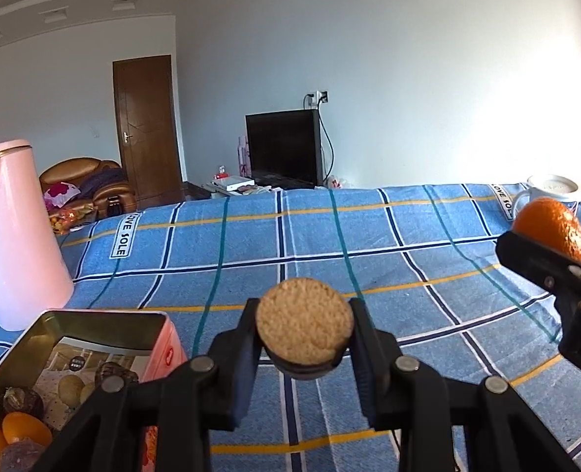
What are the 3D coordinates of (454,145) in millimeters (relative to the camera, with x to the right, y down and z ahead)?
(712, -395, 1129)

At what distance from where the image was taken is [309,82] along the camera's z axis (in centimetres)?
171.0

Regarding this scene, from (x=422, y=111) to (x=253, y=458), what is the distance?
1.410 meters

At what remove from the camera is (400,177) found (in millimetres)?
1412

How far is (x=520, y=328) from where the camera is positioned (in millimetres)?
207

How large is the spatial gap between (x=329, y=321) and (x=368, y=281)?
231mm

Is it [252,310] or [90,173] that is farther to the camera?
[90,173]

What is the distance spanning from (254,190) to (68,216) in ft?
4.405

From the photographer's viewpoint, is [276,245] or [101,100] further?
[101,100]

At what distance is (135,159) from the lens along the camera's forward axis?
12.350 feet

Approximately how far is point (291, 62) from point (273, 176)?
0.806m

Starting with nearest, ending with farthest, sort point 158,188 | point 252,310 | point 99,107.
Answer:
point 252,310 < point 99,107 < point 158,188

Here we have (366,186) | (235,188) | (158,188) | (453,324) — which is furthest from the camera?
(158,188)

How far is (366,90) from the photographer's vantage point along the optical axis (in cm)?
140.0

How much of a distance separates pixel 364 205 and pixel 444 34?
1.128m

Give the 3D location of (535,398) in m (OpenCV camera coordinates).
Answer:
(0.174, 0.119, 0.138)

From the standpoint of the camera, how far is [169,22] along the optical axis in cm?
334.4

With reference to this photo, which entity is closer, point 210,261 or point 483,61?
point 210,261

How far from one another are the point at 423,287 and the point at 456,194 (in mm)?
221

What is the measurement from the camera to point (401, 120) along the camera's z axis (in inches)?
51.29

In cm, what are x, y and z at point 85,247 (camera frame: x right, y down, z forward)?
(-32.4, 1.9, 39.6)

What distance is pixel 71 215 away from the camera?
5.471ft

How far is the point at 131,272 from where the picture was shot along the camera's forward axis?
1.173 ft
